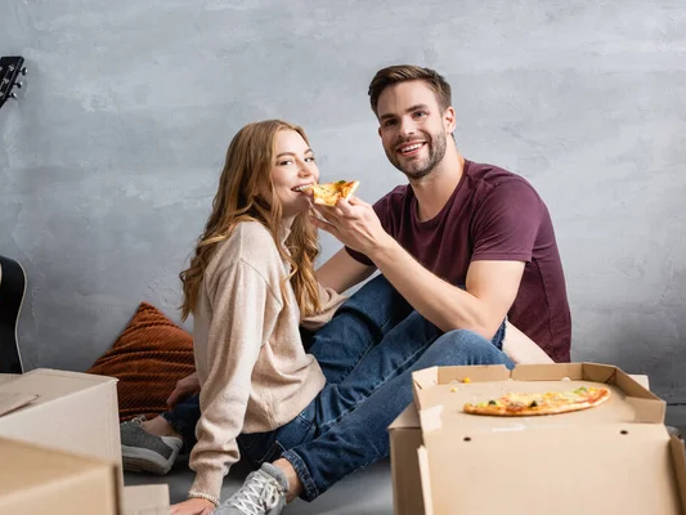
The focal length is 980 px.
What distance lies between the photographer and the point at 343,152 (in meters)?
3.08

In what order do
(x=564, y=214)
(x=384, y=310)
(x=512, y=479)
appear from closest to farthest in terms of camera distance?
(x=512, y=479) → (x=384, y=310) → (x=564, y=214)

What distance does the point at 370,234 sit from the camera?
2182 millimetres

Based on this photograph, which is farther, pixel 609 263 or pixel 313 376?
pixel 609 263

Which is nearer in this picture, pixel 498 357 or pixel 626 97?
pixel 498 357

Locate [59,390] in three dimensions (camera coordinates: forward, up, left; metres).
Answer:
(1.62, -0.22, 0.47)

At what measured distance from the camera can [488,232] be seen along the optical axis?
2356 mm

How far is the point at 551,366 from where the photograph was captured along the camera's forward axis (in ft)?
5.34

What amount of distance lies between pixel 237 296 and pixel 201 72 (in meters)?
1.31

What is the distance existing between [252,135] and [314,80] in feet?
2.78

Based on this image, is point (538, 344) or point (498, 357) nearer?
point (498, 357)

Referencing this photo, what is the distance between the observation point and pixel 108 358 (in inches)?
123

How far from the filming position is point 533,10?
2.93 m

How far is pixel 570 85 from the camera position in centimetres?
294

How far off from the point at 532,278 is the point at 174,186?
1.27m

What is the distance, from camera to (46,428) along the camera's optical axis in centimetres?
154

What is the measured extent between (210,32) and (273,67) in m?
0.24

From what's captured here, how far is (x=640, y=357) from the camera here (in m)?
3.02

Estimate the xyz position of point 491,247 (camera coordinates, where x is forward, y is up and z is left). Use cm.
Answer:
(232, 2, -35)

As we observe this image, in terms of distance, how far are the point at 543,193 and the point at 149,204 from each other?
1.27m

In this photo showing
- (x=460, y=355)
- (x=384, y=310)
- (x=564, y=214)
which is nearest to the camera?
(x=460, y=355)

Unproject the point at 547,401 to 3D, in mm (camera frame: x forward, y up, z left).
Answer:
(1429, -210, -299)

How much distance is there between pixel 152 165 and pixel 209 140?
21 centimetres
